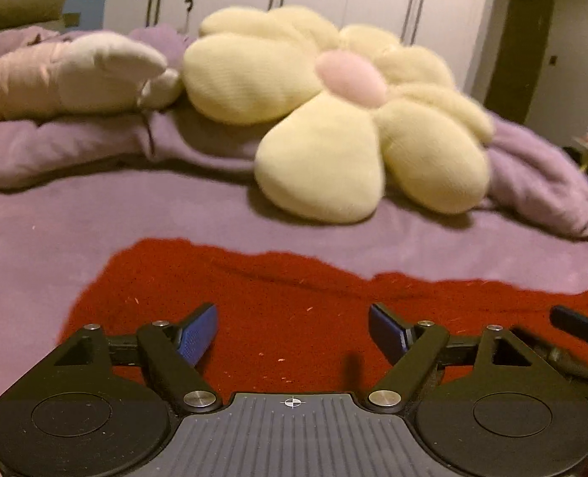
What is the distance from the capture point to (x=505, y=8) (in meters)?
2.17

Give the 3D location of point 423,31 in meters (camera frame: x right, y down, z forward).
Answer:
(0.761, -1.200, 1.422)

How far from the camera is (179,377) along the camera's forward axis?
69 millimetres

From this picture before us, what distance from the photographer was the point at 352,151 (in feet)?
1.17

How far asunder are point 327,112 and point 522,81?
3.12 metres

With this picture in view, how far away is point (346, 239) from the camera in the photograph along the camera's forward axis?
0.33 m

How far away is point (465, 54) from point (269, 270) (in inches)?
77.72

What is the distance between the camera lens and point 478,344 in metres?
0.09

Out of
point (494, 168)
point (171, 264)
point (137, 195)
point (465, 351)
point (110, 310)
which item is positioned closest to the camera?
point (465, 351)

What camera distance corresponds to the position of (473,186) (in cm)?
36.7

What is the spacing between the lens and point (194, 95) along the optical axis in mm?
345

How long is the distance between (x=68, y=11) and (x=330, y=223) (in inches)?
80.39

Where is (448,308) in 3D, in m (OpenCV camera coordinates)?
(0.135, 0.062, 0.246)

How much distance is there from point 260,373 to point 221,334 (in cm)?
3.6

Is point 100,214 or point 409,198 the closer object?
point 100,214

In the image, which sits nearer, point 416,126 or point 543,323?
point 543,323

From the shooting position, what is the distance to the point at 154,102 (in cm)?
37.9

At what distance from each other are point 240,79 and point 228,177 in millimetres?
128

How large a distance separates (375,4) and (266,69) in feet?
5.19

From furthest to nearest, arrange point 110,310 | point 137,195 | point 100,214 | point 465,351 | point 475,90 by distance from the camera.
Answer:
point 475,90
point 137,195
point 100,214
point 110,310
point 465,351

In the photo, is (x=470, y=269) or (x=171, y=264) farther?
(x=470, y=269)

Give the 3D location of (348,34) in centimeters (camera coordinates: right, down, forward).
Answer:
(11.1, -40.8, 52.5)

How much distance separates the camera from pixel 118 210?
30.4 centimetres
